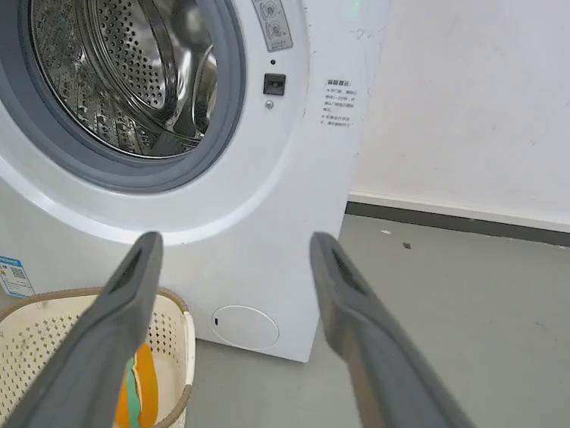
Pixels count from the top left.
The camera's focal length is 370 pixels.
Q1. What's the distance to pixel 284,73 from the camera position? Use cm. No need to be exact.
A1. ~40 cm

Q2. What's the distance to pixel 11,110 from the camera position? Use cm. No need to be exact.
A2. ~46 cm

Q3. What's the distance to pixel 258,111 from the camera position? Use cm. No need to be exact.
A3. ~42 cm

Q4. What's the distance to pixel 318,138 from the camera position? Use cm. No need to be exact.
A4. ~41 cm

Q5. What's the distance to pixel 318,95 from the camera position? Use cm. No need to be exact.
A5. ~39 cm

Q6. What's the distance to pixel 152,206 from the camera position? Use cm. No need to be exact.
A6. ~51 cm

